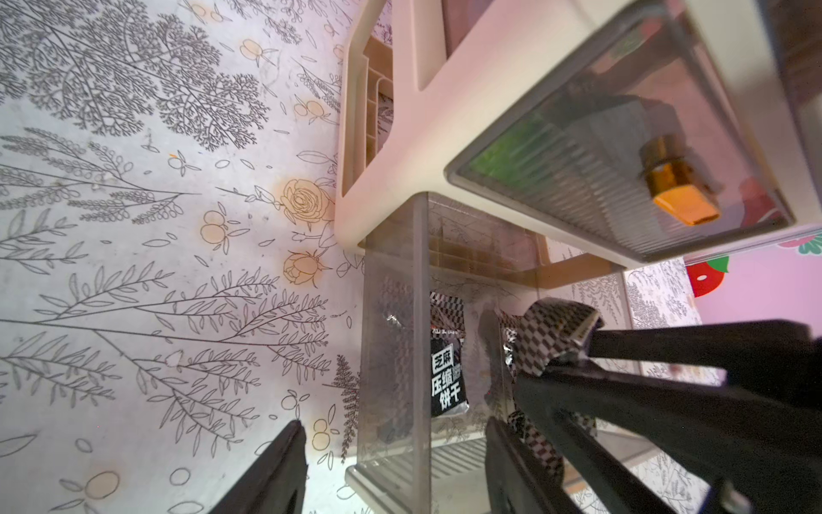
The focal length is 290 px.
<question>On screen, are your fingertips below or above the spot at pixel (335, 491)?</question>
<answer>above</answer>
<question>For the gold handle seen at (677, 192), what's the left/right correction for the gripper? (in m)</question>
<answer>0.101 right</answer>
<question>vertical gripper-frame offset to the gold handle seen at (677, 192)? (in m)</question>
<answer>0.064 up</answer>
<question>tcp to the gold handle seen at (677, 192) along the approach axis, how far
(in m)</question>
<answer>0.042</answer>
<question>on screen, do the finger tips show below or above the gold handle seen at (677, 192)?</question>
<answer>below</answer>
